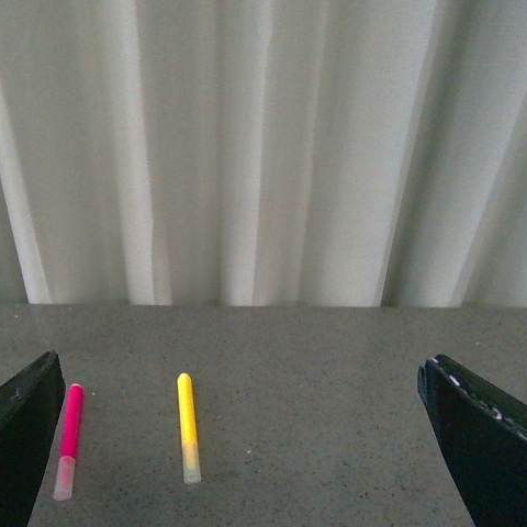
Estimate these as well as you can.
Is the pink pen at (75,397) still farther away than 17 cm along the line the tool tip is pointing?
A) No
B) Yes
B
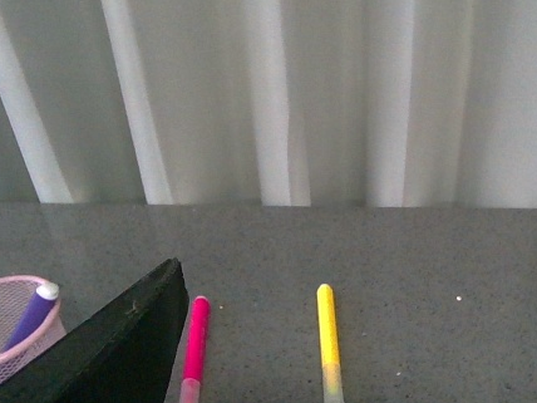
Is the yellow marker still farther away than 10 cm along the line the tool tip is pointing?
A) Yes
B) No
A
